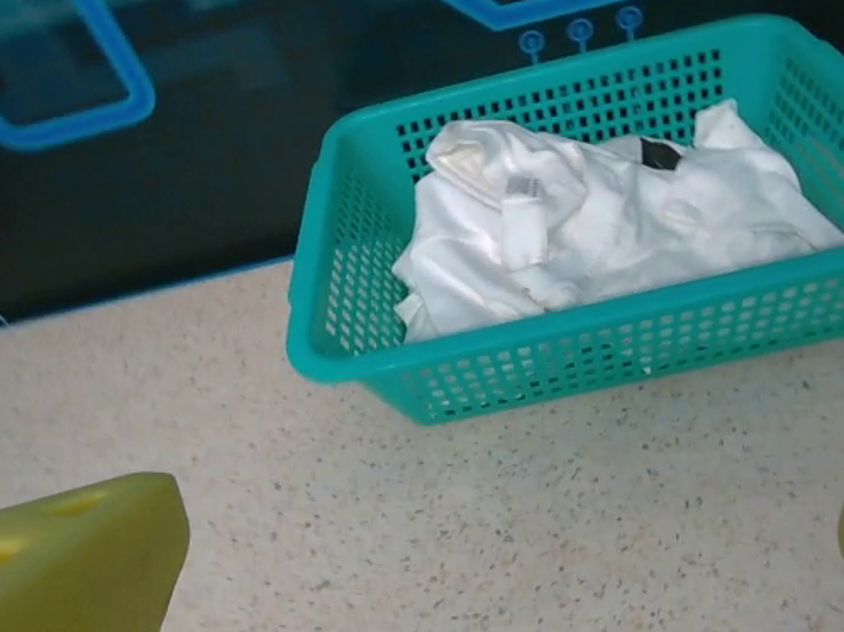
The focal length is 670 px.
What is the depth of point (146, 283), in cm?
59.4
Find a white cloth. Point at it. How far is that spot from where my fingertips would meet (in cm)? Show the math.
Where the fingertips would meet: at (510, 505), depth ≈ 9.3 cm
White cloth: at (534, 222), depth ≈ 42.1 cm
Forward = object depth - fingertip depth = 42.1 - 9.3 = 32.8 cm
Right of the fingertips ≈ 2.0 cm
Down from the fingertips ≈ -5.8 cm
Straight-line distance = sqrt(forward^2 + right^2 + down^2) = sqrt(32.8^2 + 2.0^2 + (-5.8)^2) = 33.4 cm
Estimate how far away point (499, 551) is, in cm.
34.4
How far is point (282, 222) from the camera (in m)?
0.569
